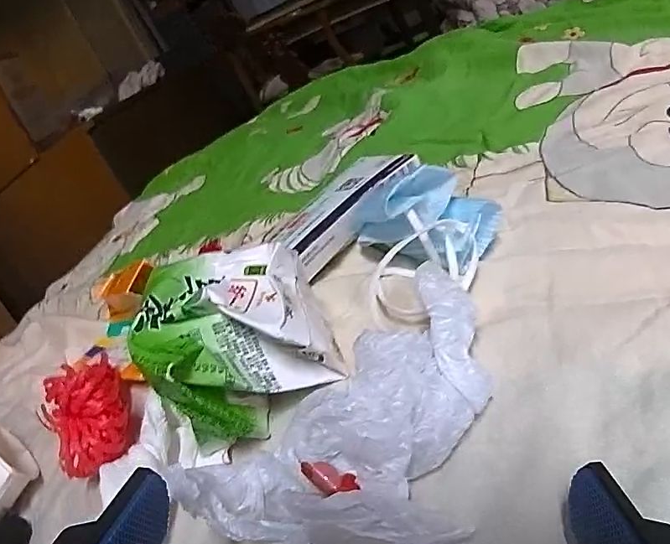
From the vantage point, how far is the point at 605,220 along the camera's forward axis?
194 mm

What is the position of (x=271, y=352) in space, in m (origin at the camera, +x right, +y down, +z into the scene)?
(-0.023, 0.028, 0.180)

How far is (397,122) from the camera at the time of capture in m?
0.393

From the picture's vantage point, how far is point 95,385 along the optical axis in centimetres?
21.8

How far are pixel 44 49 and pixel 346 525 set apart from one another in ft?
4.506

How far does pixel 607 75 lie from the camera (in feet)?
1.055

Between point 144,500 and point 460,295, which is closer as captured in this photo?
point 144,500

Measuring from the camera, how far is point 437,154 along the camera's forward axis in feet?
1.057

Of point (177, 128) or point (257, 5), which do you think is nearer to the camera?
point (177, 128)

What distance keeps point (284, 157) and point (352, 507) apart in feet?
1.315

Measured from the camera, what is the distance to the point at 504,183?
0.837ft

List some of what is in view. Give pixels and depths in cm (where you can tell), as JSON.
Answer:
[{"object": "blue face mask", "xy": [427, 203], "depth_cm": 20.5}, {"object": "crumpled clear plastic bag", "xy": [368, 429]}]

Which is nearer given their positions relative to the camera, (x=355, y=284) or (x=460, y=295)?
(x=460, y=295)

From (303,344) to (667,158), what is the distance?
193mm

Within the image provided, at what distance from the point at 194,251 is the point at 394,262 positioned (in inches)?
8.31

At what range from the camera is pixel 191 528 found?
16.3 centimetres

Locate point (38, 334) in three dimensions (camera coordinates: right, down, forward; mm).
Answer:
(-273, 50, 416)

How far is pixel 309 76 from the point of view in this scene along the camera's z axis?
5.865 ft
